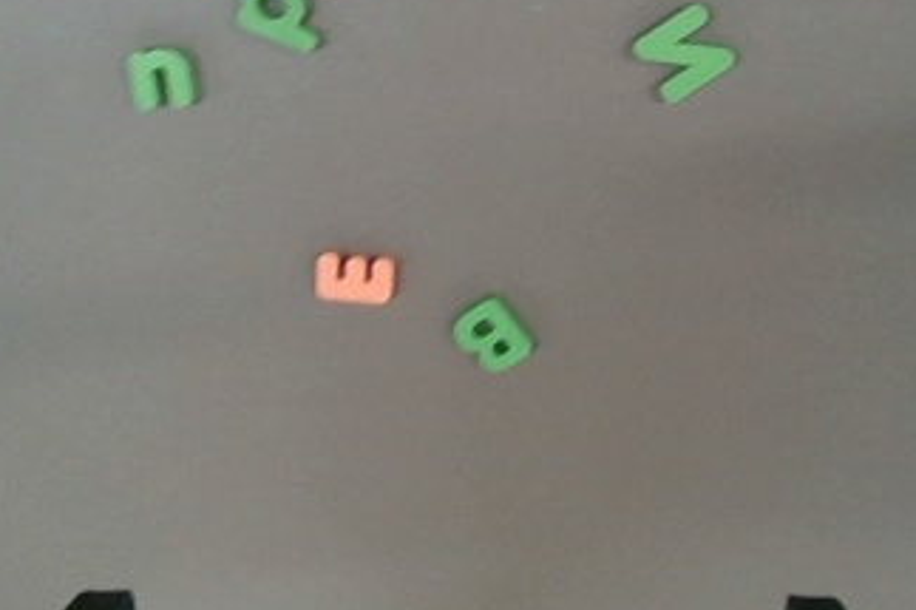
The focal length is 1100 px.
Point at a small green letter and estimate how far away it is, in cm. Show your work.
Position in the image: (492, 330)
Edges: (467, 309), (519, 362)
Size in pixels = sqrt((519 - 467)^2 + (362 - 309)^2) = 74 px
Physical size: about 3.3 cm
Depth = focal length * physical size / size in pixels = 1100 * 3.3 / 74 = 49.1 cm
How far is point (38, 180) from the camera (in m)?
0.465
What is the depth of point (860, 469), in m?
0.505
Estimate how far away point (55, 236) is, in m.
0.474
